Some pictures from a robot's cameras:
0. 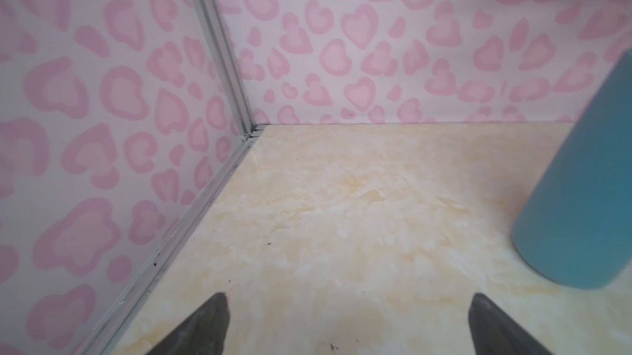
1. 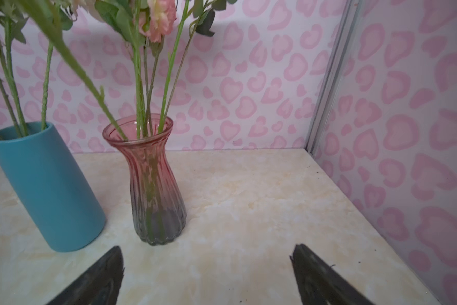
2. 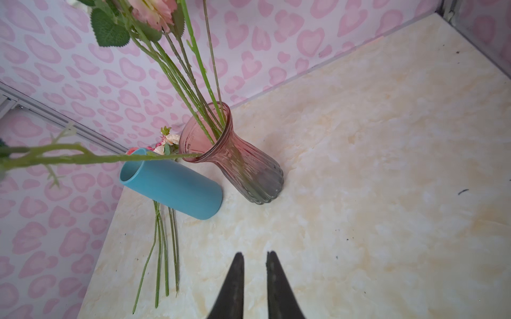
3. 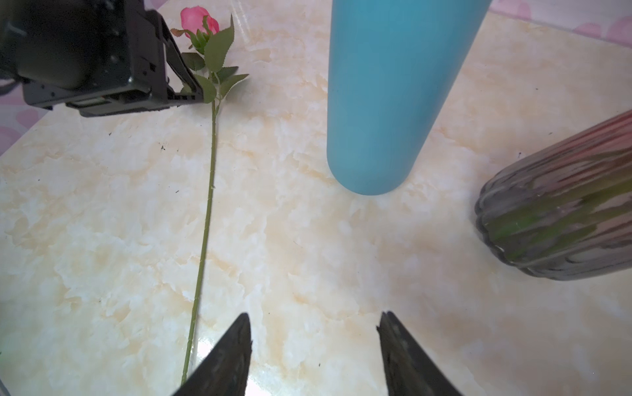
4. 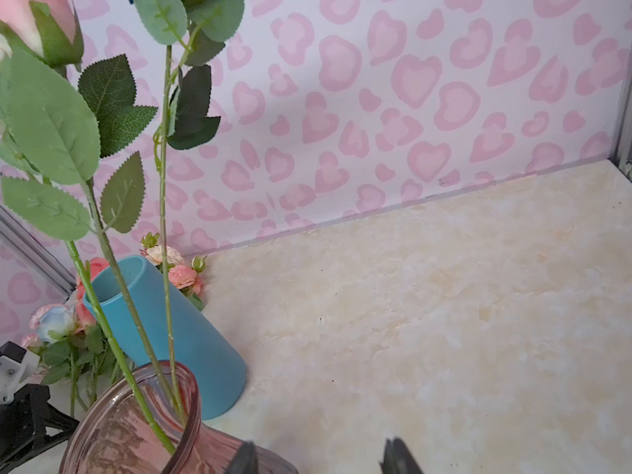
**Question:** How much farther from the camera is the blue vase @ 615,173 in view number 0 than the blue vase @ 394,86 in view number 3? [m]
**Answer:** 0.071 metres

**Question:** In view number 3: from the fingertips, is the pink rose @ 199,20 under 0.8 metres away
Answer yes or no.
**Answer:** yes

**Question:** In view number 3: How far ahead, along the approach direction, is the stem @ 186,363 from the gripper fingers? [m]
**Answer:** about 0.067 metres

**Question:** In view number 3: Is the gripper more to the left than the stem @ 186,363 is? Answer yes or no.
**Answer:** no

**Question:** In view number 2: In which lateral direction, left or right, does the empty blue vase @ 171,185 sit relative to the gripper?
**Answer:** left

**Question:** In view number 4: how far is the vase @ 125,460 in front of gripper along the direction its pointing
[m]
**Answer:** about 0.099 metres

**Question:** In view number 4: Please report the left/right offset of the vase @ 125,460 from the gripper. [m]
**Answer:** 0.132 metres left

